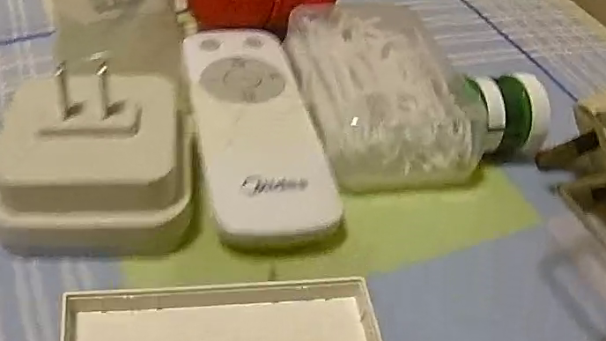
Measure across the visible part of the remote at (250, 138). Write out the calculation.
Physical span ≈ 4.0 cm
Edges: (198, 146), (316, 129)
Span in pixels = √((316 − 198)² + (146 − 129)²) = 119 px
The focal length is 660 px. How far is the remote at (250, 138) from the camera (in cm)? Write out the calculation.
Distance = focal length × physical span / span in pixels = 660 × 4.0 / 119 = 22.2 cm
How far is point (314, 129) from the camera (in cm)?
22.1
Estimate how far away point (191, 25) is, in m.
0.292
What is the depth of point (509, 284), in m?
0.204
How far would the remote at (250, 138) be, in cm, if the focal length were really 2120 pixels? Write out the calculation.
Distance = focal length × physical span / span in pixels = 2120 × 4.0 / 119 = 71.3 cm
